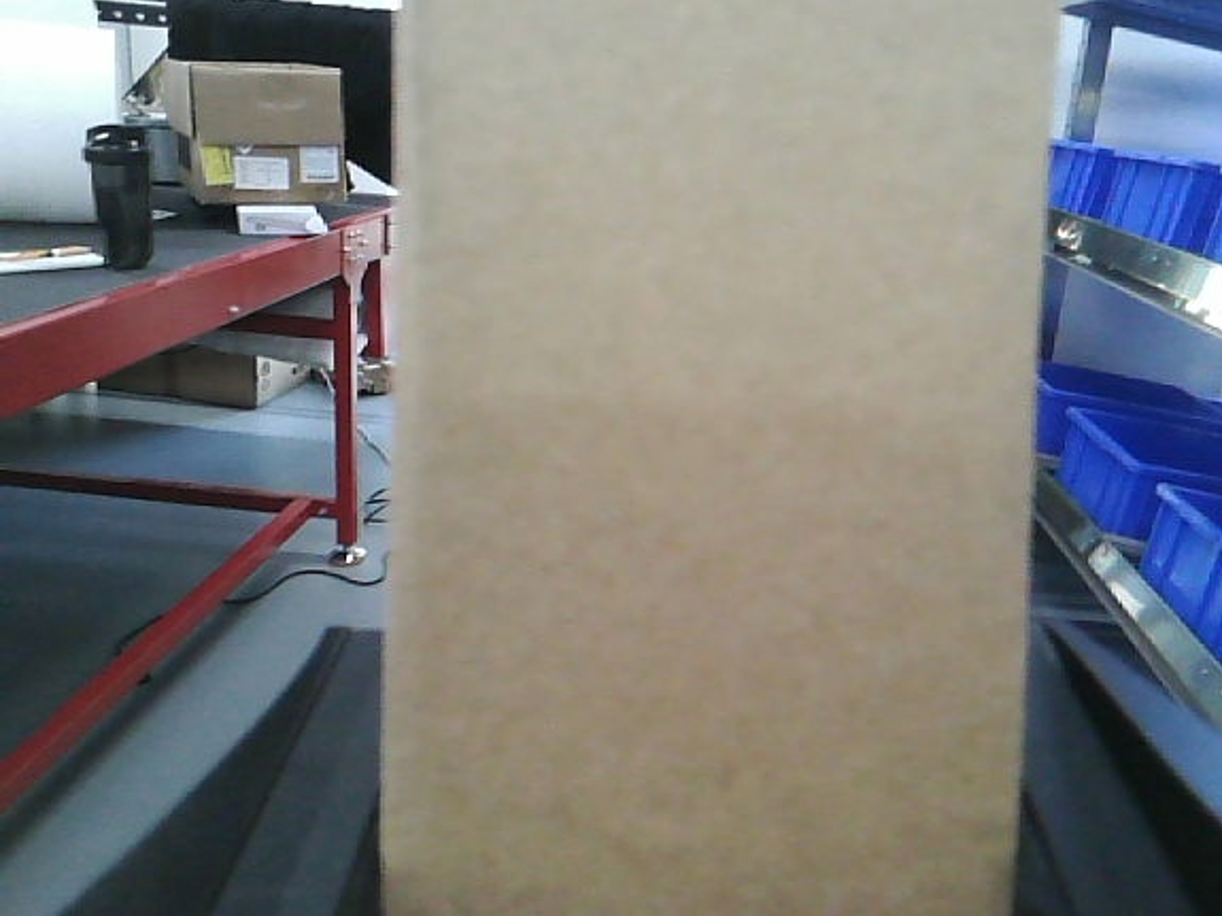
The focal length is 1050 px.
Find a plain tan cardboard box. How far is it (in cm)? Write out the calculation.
Pixel: (723, 419)
Edge pixels: (397, 433), (1030, 445)
Size in the image = sqrt((1030 - 397)**2 + (445 - 433)**2) = 633 px
Physical size ~ 4.8 cm
Depth = focal length * physical size / size in the image = 1050 * 4.8 / 633 = 8.0 cm
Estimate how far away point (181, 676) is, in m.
1.641
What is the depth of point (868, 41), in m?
0.077
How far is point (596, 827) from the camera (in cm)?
8.1
